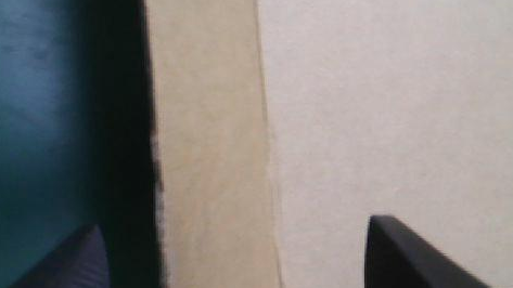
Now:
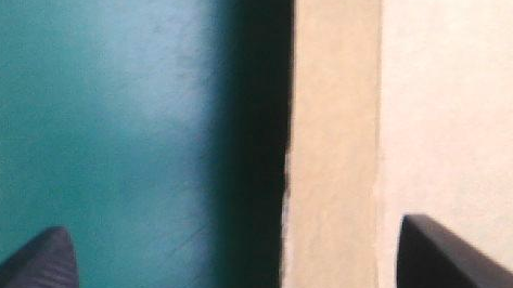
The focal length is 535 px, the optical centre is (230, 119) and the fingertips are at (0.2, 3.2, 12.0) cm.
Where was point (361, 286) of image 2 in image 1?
[264, 281]
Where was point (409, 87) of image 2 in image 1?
[295, 54]
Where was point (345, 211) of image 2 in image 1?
[237, 198]
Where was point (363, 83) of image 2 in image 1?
[242, 50]
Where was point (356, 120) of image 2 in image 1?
[238, 94]
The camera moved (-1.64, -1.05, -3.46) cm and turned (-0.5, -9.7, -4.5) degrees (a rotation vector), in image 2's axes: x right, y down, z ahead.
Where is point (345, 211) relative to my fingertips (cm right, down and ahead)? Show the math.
Same point in image 1: (237, 198)
Lens distortion: small
With the camera's turn undone = (237, 198) rotated by (0.5, 9.7, 4.5) degrees = (322, 198)
Shift in x = 322 - 345 = -23 px
Pixels from centre = 322 - 230 = 92 px
Depth = (focal length · move right - pixels from centre · move ahead) / shift = (535 · (-1.64) - 92 · (-3.46)) / (-23) = (-877.4 - (-318.32)) / (-23) = -559.08 / (-23) = 24.3 cm
Right of the camera = (x - centre x) · depth / focal length = (345 - 230) · 24.3 / 535 = 5.2 cm
Down from the camera = (y - centre y) · depth / focal length = (211 - 119) · 24.3 / 535 = 4.2 cm
Offset = (right, down, depth) - fingertips = (5.2, 4.2, 24.3) - (0.2, 3.2, 12.0) = (5.0, 1.0, 12.3) cm
Between the fingers? no
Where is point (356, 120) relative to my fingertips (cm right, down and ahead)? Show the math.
Same point in image 1: (238, 94)
Lens distortion: small
With the camera's turn undone = (238, 94) rotated by (0.5, 9.7, 4.5) degrees = (332, 93)
Shift in y = 93 - 120 = -27 px
Pixels from centre = 93 - 119 = -26 px
Depth = (focal length · move down - pixels from centre · move ahead) / shift = (535 · (-1.05) - (-26) · (-3.46)) / (-27) = (-561.75 - 89.96) / (-27) = -651.71 / (-27) = 24.1 cm
Right of the camera = (x - centre x) · depth / focal length = (356 - 230) · 24.1 / 535 = 5.7 cm
Down from the camera = (y - centre y) · depth / focal length = (120 - 119) · 24.1 / 535 = 0.0 cm
Offset = (right, down, depth) - fingertips = (5.7, 0.0, 24.1) - (0.2, 3.2, 12.0) = (5.5, -3.2, 12.1) cm
Between the fingers? no
